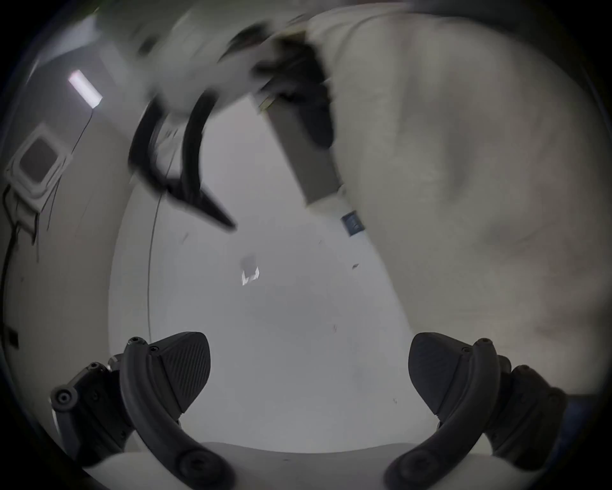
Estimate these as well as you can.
### Pick the nearer of point [335, 311] and point [182, 317].
a: point [335, 311]
b: point [182, 317]
a

### Pick the nearer of point [429, 176] and point [255, 161].
a: point [429, 176]
b: point [255, 161]
a

### Pick the nearer of point [218, 132] and point [229, 252].
a: point [218, 132]
b: point [229, 252]
b

### Checking: how far is point [383, 382] from my camera right now?
a: 1.5 metres
b: 0.9 metres
c: 0.5 metres
b

